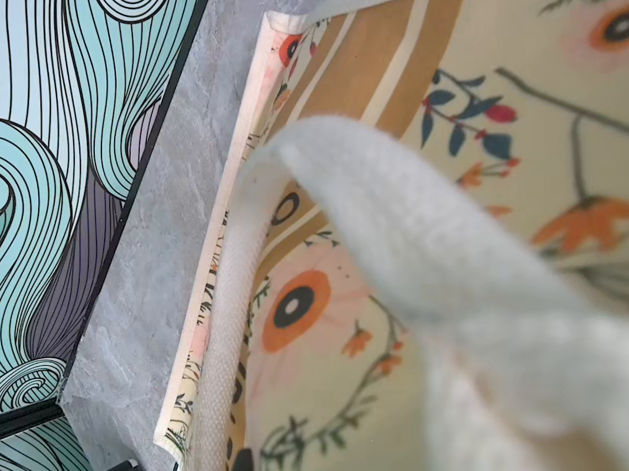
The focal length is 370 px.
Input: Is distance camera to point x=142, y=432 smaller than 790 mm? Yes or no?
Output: yes
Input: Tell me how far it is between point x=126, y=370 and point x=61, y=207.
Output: 255 mm
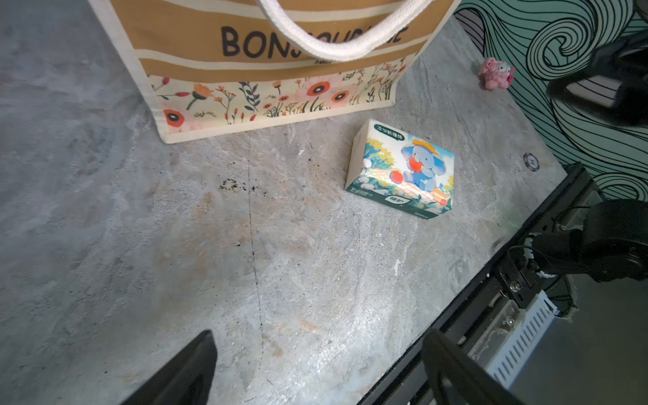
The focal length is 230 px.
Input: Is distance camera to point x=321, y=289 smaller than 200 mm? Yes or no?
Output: no
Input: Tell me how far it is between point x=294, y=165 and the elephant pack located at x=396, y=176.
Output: 141 mm
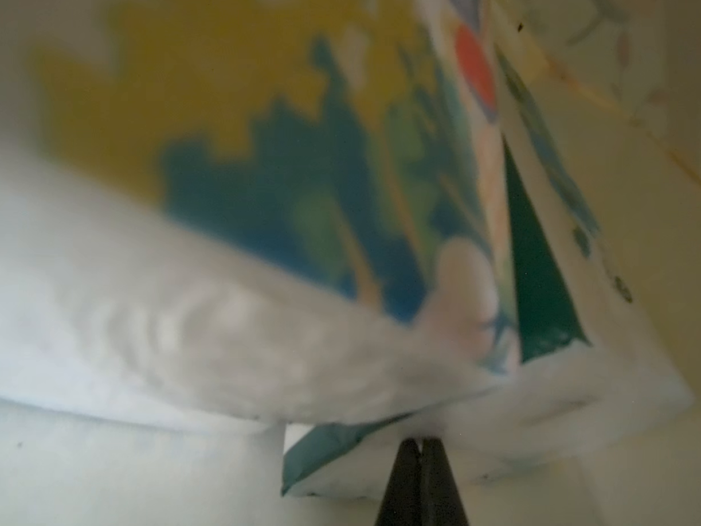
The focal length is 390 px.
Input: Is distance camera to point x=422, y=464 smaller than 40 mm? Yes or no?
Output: no
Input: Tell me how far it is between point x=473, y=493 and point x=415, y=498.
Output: 70 mm
